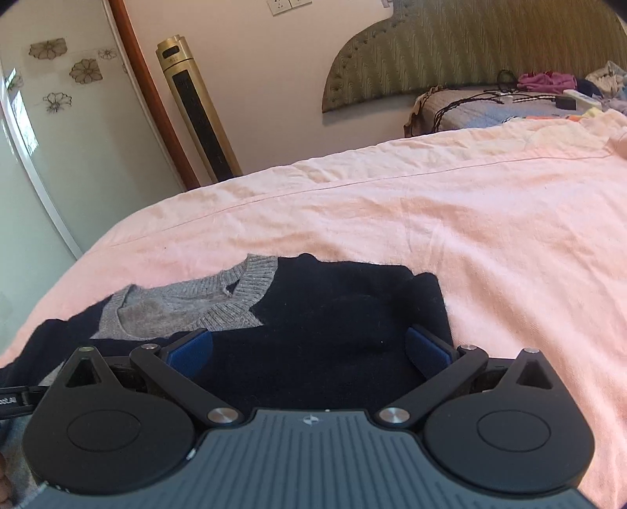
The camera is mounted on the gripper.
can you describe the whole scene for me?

a navy and grey top lies folded on a bed with a pale pink cover, with a two-fingered gripper in front of it. behind the bed there's a padded headboard, a tall gold and black column and frosted panels with flower decorations. some cables and bunched-up cloth sit on another surface at the back right.

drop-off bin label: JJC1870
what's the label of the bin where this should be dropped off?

JJC1870

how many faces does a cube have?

a cube has six faces.

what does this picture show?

a gripper held over a bed with a folded dark top on it, in what looks like a bedroom.

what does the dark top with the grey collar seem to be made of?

it looks like a soft knitted fabric.

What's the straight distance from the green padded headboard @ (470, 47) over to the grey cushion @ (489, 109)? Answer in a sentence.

The actual distance between the green padded headboard @ (470, 47) and the grey cushion @ (489, 109) is close to 56.0 cm.

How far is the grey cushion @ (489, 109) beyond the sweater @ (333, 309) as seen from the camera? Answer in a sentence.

The grey cushion @ (489, 109) sits deeper in the scene than the sweater @ (333, 309), by 41.5 cm.

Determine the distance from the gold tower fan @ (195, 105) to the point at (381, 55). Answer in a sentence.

The segment joining the gold tower fan @ (195, 105) and the point at (381, 55) has a length of 72.7 cm.

